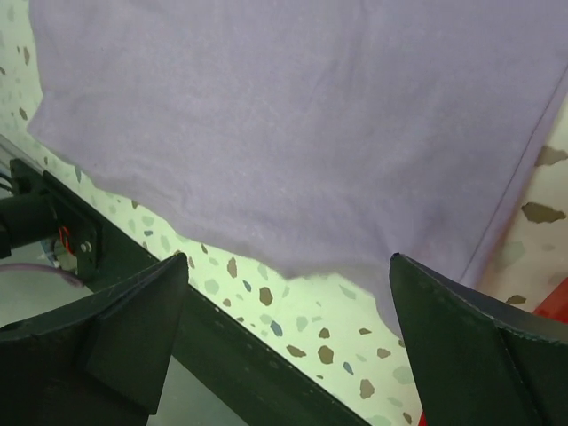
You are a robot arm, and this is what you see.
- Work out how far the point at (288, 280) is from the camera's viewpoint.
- About 11.3 in
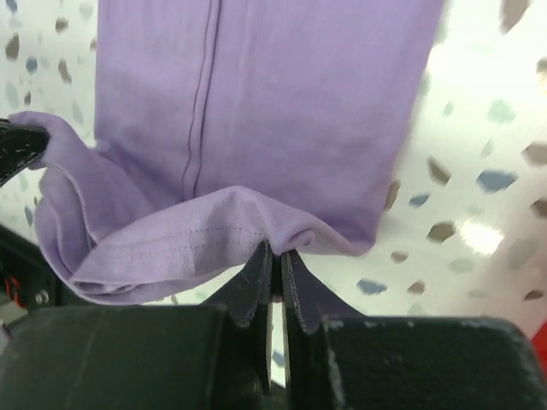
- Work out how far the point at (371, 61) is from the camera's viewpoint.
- About 7.8 in
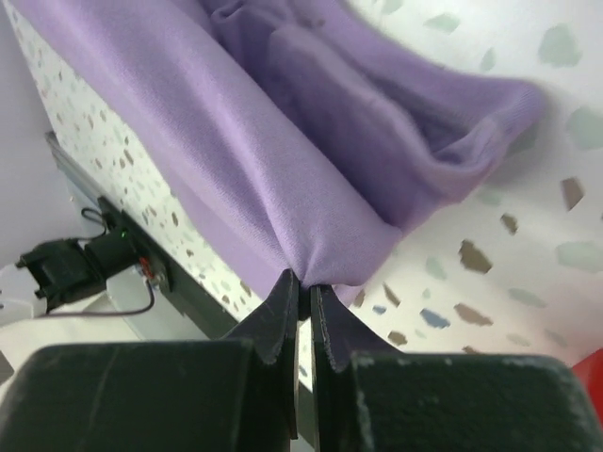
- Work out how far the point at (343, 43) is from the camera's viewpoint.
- About 6.9 in
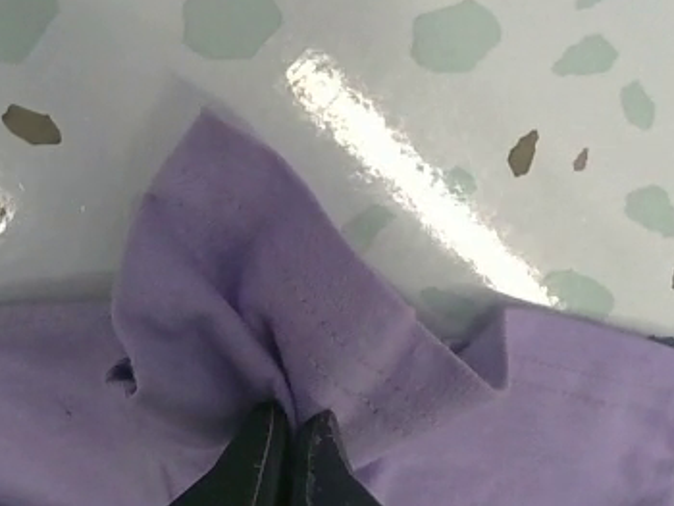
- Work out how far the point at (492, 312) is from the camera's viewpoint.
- About 7.0 in
